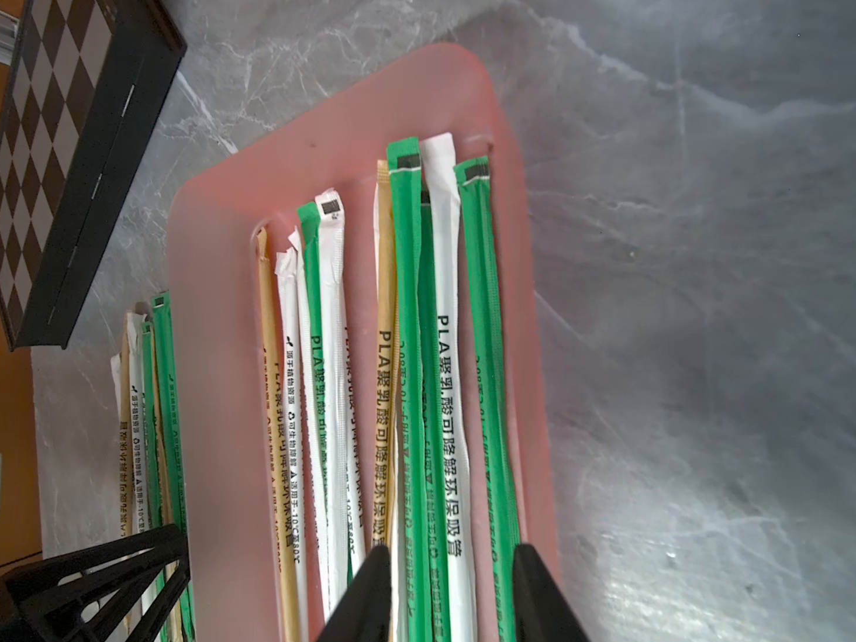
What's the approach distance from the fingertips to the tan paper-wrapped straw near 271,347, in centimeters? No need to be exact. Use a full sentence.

The forward offset of the tan paper-wrapped straw near 271,347 from the gripper's fingertips along the approach axis is 13 cm.

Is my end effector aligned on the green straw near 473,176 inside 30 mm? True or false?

false

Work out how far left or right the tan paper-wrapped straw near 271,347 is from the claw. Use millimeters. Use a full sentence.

The TCP must translate sideways to align with the tan paper-wrapped straw near 271,347, by 102 mm left.

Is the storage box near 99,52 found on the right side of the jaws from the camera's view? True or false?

false

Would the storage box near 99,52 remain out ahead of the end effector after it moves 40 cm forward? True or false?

false

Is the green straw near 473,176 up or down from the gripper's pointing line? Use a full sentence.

In the gripper's frame, pointing straight at the green straw near 473,176 requires the gripper to move up.

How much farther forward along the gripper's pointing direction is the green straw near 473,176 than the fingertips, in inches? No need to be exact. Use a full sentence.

The remaining forward travel before the fingers are even with the green straw near 473,176 is 4 in.

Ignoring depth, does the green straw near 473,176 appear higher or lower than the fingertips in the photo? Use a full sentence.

In the photo, the green straw near 473,176 appears higher than the fingertips.

